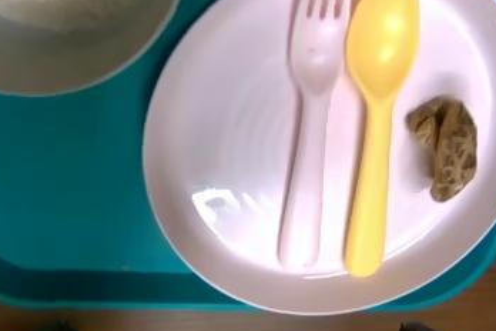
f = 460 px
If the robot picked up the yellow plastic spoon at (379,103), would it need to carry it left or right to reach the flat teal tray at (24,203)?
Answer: left
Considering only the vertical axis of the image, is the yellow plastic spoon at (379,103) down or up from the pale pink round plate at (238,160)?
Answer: up
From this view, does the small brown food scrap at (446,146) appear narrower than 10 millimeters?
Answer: no
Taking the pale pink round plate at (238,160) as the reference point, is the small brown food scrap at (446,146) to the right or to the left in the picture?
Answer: right
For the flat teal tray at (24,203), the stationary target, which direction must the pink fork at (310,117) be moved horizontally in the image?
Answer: left
